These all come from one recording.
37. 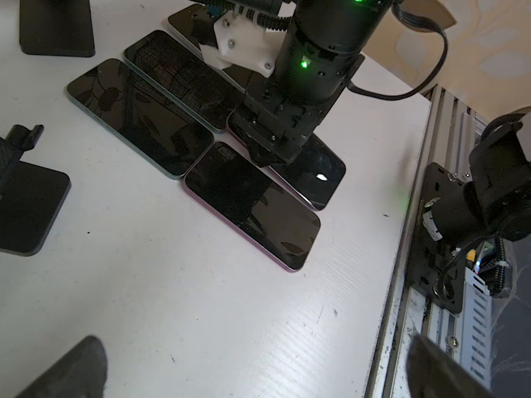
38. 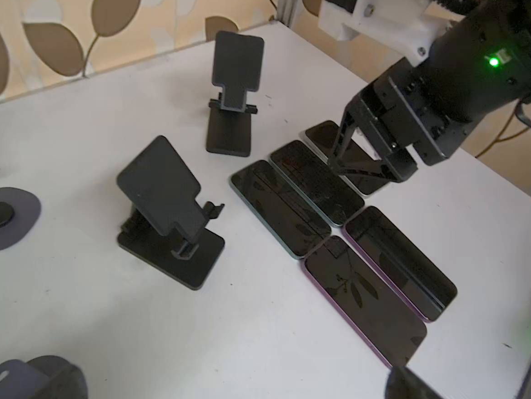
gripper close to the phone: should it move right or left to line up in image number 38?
Right.

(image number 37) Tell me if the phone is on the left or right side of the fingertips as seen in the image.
Left.

